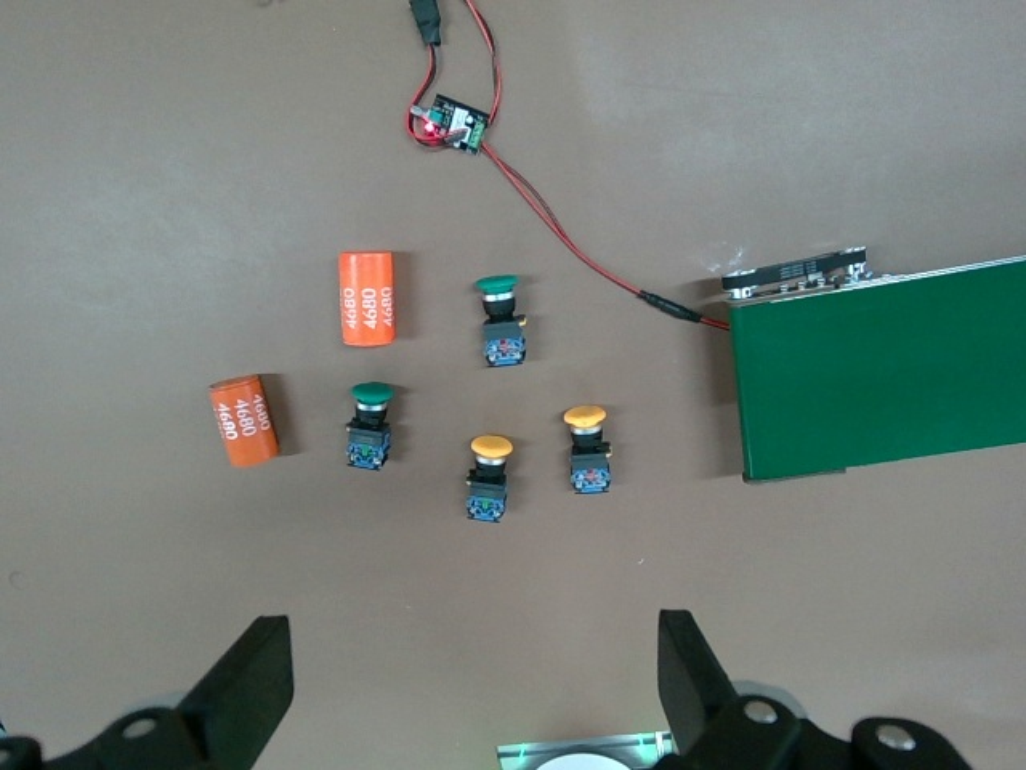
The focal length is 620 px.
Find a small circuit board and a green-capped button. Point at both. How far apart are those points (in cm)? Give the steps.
Small circuit board: at (451, 116), depth ≈ 52.5 cm
Green-capped button: at (372, 393), depth ≈ 57.8 cm
Offset across the image ≈ 24.8 cm
Depth offset = 57.8 - 52.5 = 5.3 cm
Distance = √(offset across the image² + depth offset²) = √(24.8² + 5.3²) = 25.4 cm
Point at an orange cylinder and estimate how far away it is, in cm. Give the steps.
Pixel: (236, 400)
Opposite edges: (232, 379), (256, 462)
Size in pixels = √((256 - 232)² + (462 - 379)²) = 86 px
Real size ≈ 8.1 cm
Distance from the camera = focal length × real size / size in pixels = 620 × 8.1 / 86 = 58.4 cm
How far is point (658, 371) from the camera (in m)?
0.578
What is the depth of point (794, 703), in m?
0.655
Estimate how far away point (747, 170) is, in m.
0.529
